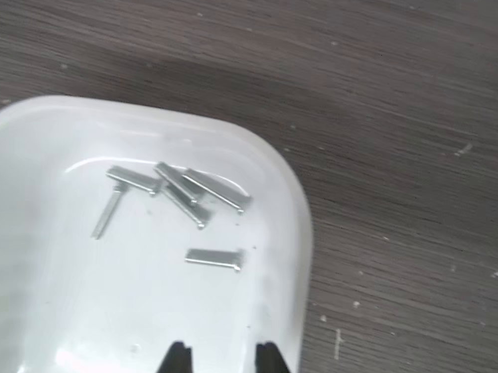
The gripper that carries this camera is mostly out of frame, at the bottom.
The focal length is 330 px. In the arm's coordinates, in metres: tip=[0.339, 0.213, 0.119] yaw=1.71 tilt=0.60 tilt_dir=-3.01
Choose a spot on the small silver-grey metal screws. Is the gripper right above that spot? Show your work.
Small silver-grey metal screws: pixel (180, 186)
Where the gripper would land: (232, 284)
Offset right in the picture ~ -0.032 m
Offset up in the picture ~ 0.054 m
Picture right, in the arm's axes = (cos(yaw), sin(yaw)) = (cos(1.71), sin(1.71)) = (-0.139, 0.990)
Picture up, in the arm's axes = (-sin(yaw), cos(yaw)) = (-0.990, -0.139)
Move = offset right * picture right + offset up * picture up = -0.032 * (-0.139, 0.990) + 0.054 * (-0.990, -0.139) = (-0.049, -0.039) m
Target = tip + move = (0.339, 0.213) + (-0.049, -0.039) = (0.290, 0.174) m
Distance to move = sqrt((-0.049)**2 + (-0.039)**2) = 0.063 m
Lined up (within 0.02 m)? 0.063 >= 0.02, so no
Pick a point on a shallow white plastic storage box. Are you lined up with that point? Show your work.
Shallow white plastic storage box: pixel (19, 280)
Where the gripper would land: (232, 284)
Offset right in the picture ~ -0.120 m
Offset up in the picture ~ 0.003 m
Picture right, in the arm's axes = (cos(yaw), sin(yaw)) = (cos(1.71), sin(1.71)) = (-0.139, 0.990)
Picture up, in the arm's axes = (-sin(yaw), cos(yaw)) = (-0.990, -0.139)
Move = offset right * picture right + offset up * picture up = -0.120 * (-0.139, 0.990) + 0.003 * (-0.990, -0.139) = (0.014, -0.119) m
Target = tip + move = (0.339, 0.213) + (0.014, -0.119) = (0.353, 0.094) m
Distance to move = sqrt(0.014**2 + (-0.119)**2) = 0.120 m
Lined up (within 0.02 m)? 0.120 >= 0.02, so no
